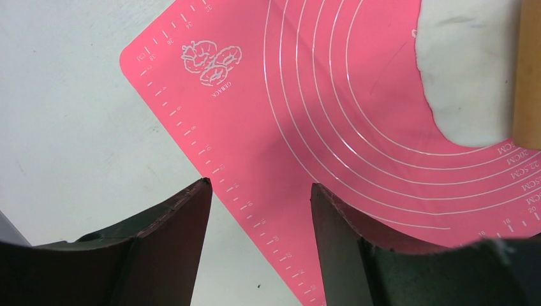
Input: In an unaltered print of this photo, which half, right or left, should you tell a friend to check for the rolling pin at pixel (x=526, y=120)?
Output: right
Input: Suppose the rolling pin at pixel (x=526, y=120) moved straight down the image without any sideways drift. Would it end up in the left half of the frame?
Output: no
